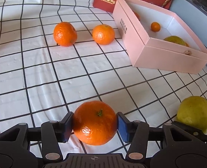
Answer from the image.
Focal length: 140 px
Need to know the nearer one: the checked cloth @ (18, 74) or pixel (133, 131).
pixel (133, 131)

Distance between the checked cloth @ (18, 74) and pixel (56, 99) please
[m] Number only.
0.07

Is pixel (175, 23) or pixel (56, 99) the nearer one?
pixel (56, 99)

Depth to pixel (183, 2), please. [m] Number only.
0.36

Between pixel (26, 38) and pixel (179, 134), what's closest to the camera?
pixel (179, 134)

